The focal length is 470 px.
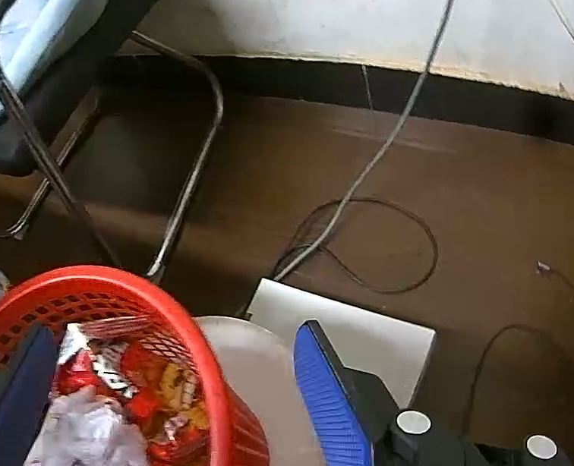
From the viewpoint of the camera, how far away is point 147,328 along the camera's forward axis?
0.882 ft

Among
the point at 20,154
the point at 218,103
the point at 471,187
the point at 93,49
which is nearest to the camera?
the point at 20,154

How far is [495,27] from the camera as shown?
2.254 feet

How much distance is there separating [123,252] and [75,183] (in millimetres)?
290

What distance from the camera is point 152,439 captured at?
0.225 meters

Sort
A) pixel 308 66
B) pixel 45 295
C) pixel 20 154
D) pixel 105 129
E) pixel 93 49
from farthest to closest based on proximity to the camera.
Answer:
pixel 105 129 → pixel 308 66 → pixel 93 49 → pixel 20 154 → pixel 45 295

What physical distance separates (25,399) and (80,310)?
207 mm

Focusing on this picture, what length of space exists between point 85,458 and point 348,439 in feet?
0.656

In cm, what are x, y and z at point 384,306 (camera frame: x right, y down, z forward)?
(17.1, 12.5, 78.8)

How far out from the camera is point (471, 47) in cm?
74.7

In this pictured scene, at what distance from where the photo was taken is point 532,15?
2.068 ft

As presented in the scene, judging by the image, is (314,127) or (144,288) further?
(314,127)

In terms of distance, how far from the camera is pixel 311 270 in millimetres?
850

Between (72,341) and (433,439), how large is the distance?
206 mm

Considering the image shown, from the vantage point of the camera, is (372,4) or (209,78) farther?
(209,78)

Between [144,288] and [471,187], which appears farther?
[471,187]

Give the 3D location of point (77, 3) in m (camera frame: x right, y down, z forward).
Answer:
(-0.287, -0.333, 0.562)

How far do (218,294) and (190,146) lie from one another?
0.379 metres

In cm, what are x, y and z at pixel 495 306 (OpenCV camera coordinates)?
(36.3, 12.4, 74.1)

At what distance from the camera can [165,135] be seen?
109.5cm

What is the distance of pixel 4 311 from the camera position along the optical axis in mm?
255

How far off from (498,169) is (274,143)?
0.482m

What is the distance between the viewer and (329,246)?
34.09 inches
